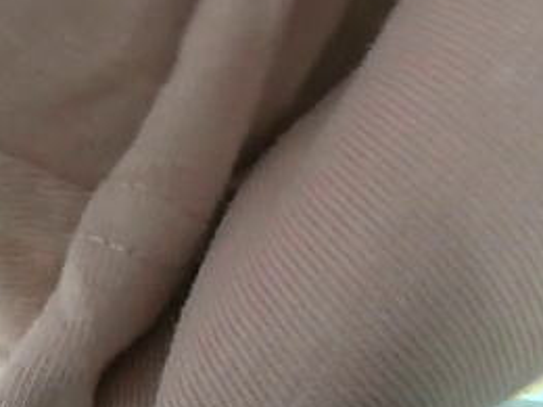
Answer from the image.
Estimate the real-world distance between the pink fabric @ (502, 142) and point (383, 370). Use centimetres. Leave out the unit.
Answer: 2.4
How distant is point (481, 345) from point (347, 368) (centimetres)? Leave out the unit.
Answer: 1.3
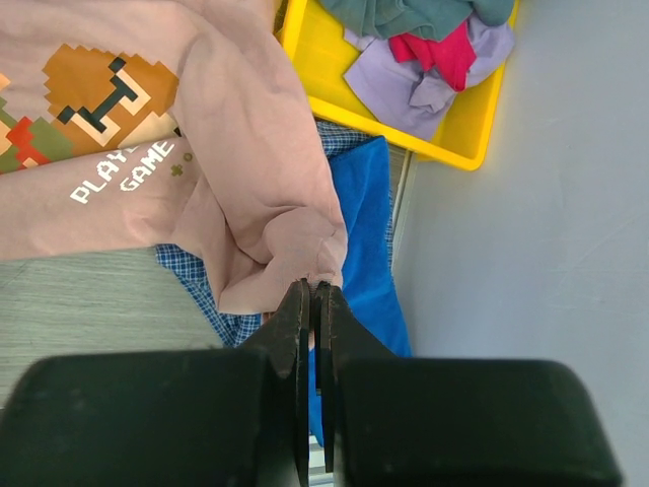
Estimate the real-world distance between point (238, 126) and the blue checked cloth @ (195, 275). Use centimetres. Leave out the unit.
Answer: 13.5
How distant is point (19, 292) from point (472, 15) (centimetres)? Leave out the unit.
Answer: 47.4
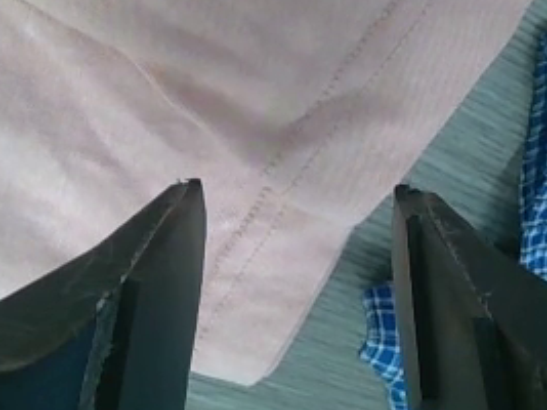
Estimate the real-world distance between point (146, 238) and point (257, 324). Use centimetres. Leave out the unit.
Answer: 11.0
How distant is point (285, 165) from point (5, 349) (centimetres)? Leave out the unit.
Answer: 11.1
